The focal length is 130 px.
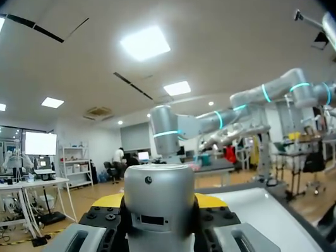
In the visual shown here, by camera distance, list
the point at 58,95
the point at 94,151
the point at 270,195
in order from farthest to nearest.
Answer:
the point at 94,151 → the point at 58,95 → the point at 270,195

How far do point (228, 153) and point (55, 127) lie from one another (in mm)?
6061

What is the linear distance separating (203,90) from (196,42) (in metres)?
1.926

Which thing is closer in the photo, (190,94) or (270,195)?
(270,195)

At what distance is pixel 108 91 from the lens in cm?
302.2

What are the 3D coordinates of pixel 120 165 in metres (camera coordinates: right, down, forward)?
(-1.827, 1.510, 4.744)

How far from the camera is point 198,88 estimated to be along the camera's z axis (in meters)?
3.604

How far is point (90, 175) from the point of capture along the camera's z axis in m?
4.159

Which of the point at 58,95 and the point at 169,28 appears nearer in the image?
the point at 169,28

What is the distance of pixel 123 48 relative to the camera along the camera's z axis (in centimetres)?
181.9

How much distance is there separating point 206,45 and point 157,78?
1.340 meters

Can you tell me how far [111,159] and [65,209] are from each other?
3.645 m

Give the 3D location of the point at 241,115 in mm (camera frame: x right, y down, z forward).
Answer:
(400, -62, 651)

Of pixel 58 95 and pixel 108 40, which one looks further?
pixel 58 95

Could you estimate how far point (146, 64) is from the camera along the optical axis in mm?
2360

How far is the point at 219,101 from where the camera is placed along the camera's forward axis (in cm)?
449.0

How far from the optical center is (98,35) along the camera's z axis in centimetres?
138.4

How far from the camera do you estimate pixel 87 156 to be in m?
4.399

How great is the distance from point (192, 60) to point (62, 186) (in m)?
5.294

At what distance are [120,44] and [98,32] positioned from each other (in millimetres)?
434

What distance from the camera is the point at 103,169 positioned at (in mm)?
4810

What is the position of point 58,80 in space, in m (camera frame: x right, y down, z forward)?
(-2.244, -1.016, 1.972)

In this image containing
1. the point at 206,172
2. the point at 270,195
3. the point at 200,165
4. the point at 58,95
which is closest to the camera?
the point at 270,195
